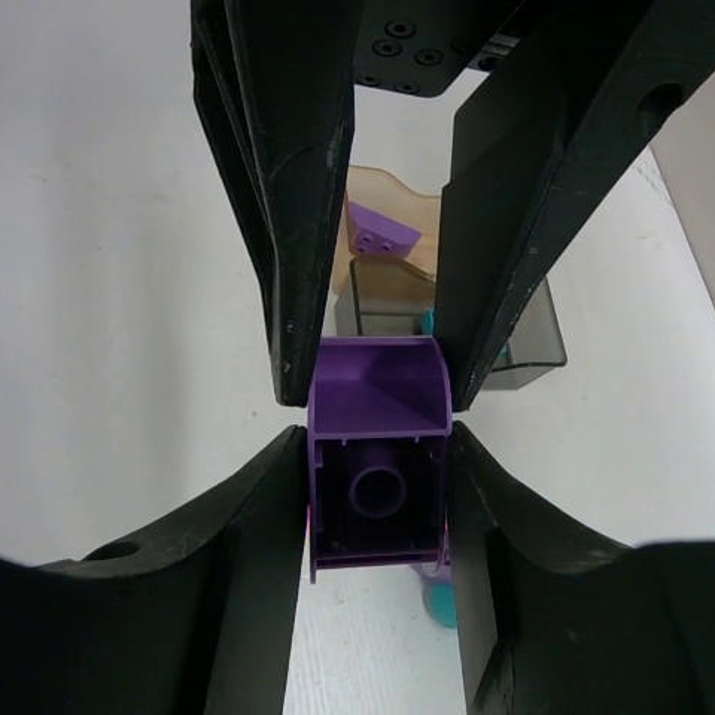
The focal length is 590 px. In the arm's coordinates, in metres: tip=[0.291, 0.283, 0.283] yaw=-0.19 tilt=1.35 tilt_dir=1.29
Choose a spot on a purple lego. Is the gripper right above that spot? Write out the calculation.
Purple lego: at (382, 225)
Spot straight below the gripper: (378, 437)
Offset right in the image ≈ 0.075 m
Offset up in the image ≈ 0.253 m
Image right, in the arm's axes = (cos(yaw), sin(yaw)) = (cos(-0.19), sin(-0.19)) = (0.982, -0.189)
Image up, in the arm's axes = (-sin(yaw), cos(yaw)) = (0.189, 0.982)
Move = offset right * image right + offset up * image up = 0.075 * (0.982, -0.189) + 0.253 * (0.189, 0.982) = (0.121, 0.234) m
New position = tip + move = (0.291, 0.283) + (0.121, 0.234) = (0.412, 0.517) m
Length of the move = sqrt(0.121^2 + 0.234^2) = 0.263 m
Lined up (within 0.02 m)? 0.263 >= 0.02, so no
